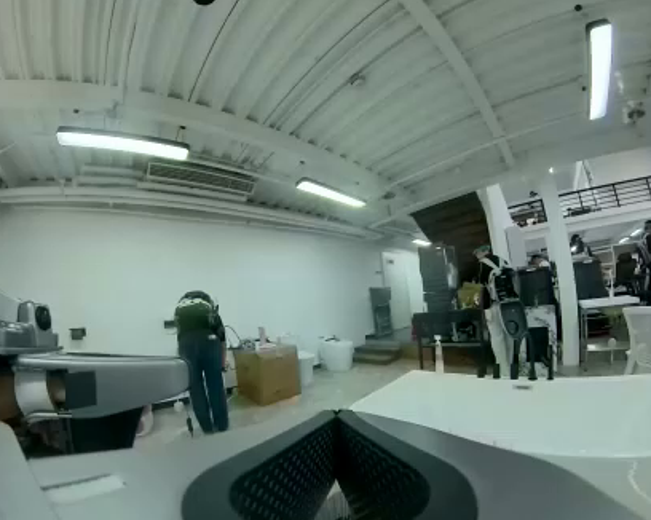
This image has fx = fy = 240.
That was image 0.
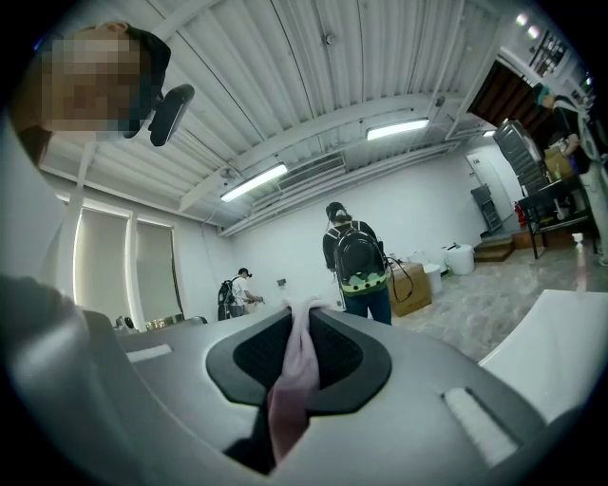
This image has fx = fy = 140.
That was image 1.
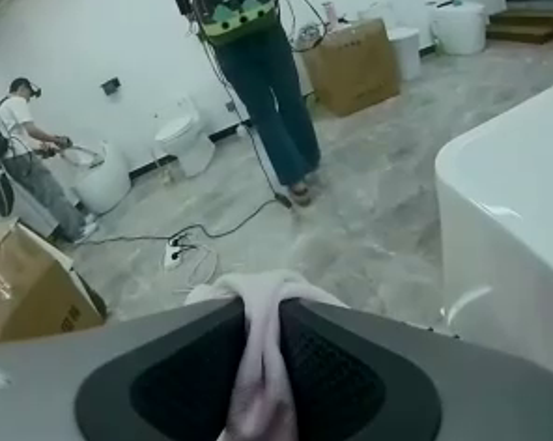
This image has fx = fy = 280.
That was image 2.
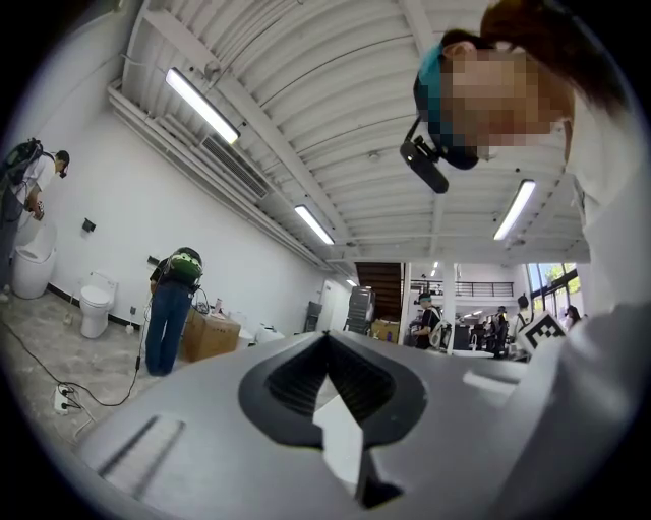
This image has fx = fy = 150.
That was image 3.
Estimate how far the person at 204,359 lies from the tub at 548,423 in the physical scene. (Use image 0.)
7.5 feet.
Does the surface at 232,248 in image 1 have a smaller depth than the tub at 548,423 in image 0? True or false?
False.
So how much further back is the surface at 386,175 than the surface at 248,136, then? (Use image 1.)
4.1 feet.
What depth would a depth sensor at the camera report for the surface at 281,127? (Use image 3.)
4.6 feet.
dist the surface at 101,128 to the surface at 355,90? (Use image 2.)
8.6 feet.
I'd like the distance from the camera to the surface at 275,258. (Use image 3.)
11.4 feet.
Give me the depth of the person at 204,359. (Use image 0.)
6.1 feet.
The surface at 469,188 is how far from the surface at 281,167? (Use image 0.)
8.9 feet.
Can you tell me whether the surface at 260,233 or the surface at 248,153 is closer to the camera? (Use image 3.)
The surface at 248,153.
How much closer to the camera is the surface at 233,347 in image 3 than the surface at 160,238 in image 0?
3.5 feet.
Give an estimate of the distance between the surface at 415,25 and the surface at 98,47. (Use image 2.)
10.9 feet.
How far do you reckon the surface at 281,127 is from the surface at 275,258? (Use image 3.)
8.7 feet.
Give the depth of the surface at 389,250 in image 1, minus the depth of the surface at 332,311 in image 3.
-9.3 feet.
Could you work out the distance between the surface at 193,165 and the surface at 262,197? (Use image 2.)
3.2 feet.
